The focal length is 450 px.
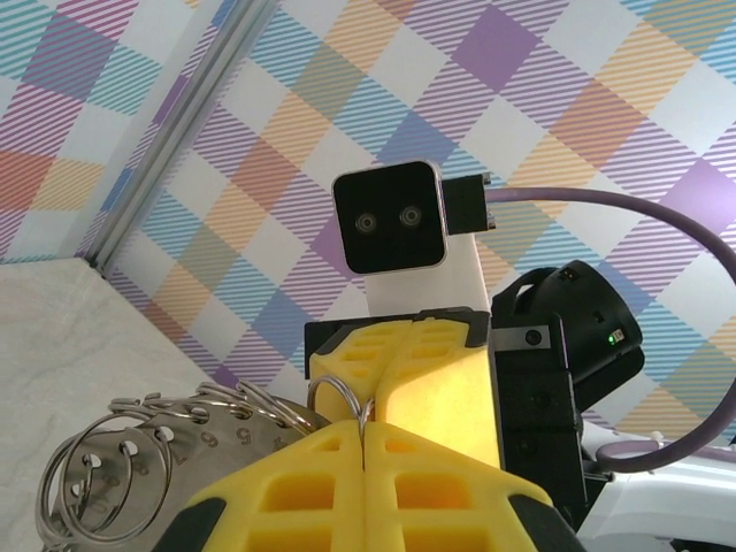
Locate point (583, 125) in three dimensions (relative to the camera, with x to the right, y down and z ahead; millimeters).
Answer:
(307, -210, 620)

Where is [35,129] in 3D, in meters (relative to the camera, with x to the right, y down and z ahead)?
(-0.403, -0.183, 0.552)

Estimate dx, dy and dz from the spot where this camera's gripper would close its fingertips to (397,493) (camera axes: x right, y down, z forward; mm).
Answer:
(5, -3, -26)

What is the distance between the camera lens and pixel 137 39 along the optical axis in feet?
1.93

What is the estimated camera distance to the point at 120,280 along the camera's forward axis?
2.694 feet

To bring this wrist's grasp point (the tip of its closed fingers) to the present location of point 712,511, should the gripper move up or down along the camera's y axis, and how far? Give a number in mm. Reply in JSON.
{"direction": "down", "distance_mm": 113}

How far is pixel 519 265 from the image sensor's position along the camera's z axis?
2.177 ft

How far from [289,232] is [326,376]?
0.65 metres

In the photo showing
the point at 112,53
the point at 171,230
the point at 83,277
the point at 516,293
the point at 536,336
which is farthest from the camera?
the point at 171,230

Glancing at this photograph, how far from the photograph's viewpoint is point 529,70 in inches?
24.67

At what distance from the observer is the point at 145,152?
0.74 m

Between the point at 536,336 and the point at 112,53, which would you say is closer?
the point at 536,336

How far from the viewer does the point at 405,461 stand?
0.07 m

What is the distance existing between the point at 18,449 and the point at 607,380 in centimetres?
52.1

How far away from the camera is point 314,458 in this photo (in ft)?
0.24

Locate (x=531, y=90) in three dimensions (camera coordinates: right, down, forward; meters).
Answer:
(0.239, -0.263, 0.630)

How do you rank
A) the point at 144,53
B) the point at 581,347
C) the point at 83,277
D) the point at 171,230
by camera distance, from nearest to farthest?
the point at 581,347
the point at 144,53
the point at 83,277
the point at 171,230

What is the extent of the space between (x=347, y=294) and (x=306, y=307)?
7.4 cm

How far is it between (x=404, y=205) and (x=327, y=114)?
0.57 m

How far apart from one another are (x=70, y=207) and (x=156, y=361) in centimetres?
27.3

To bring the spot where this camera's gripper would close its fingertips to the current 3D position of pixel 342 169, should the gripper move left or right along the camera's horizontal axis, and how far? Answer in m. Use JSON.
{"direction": "left", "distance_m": 0.031}

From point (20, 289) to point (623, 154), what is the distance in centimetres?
84.4

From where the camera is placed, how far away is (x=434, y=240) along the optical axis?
18.0cm

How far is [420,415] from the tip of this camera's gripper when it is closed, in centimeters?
1.4

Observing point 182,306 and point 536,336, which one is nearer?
point 536,336

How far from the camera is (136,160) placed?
740mm

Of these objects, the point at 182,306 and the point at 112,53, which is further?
the point at 182,306
